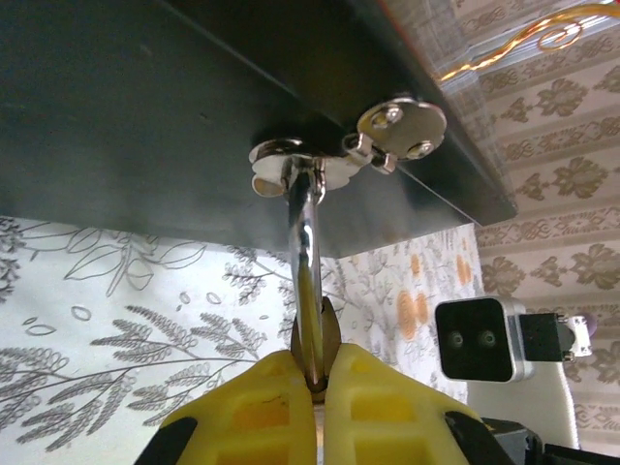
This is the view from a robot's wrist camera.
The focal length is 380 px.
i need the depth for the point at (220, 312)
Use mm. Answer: 145 mm, roughly.
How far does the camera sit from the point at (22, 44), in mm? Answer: About 43 mm from the camera.
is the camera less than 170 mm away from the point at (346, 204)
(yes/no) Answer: Yes
